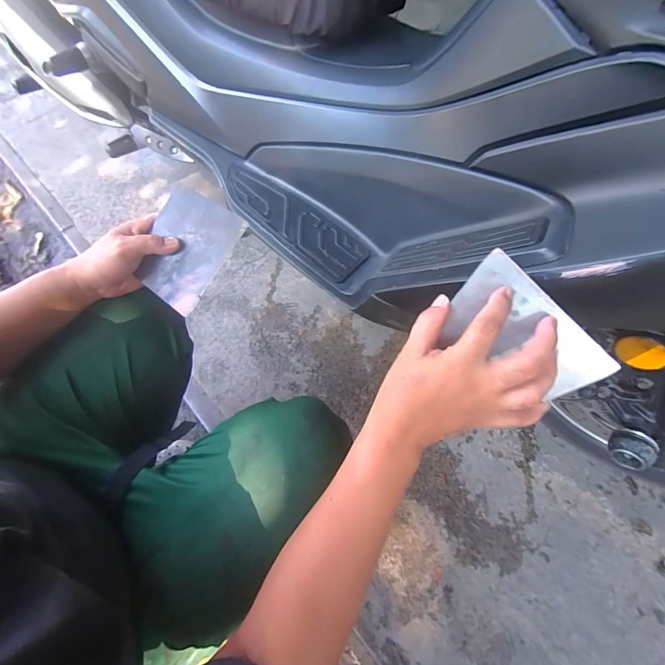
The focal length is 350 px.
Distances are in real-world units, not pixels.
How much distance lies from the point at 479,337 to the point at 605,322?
14.8cm

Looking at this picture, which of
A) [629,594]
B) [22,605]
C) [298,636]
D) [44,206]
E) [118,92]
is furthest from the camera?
[44,206]

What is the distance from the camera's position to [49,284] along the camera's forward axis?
15.75 inches

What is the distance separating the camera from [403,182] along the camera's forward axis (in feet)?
1.637

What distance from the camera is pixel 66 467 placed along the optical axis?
397 mm

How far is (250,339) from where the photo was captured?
0.922 meters

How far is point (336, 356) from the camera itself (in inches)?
35.30

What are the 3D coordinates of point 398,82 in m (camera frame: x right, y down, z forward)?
(0.092, -0.348, 0.482)

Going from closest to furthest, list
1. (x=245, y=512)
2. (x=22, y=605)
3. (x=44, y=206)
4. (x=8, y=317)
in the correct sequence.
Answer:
(x=22, y=605) < (x=245, y=512) < (x=8, y=317) < (x=44, y=206)

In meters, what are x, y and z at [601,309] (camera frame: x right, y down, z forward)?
(0.233, -0.020, 0.301)

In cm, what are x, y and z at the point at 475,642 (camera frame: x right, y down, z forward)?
(24.4, 53.0, 59.2)

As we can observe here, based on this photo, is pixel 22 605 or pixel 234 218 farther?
pixel 234 218

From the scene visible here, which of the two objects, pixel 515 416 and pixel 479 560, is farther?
pixel 479 560

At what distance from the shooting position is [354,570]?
29.5 cm

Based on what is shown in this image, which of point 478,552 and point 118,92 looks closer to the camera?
point 478,552

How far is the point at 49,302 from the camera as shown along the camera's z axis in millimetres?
398

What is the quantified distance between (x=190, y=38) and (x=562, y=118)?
24.79 inches

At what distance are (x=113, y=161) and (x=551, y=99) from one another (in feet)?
4.755

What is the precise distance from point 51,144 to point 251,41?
1356mm

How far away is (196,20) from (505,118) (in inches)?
21.87

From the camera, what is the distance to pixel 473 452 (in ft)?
2.510

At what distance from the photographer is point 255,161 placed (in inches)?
26.34

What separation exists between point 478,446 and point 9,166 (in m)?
1.936
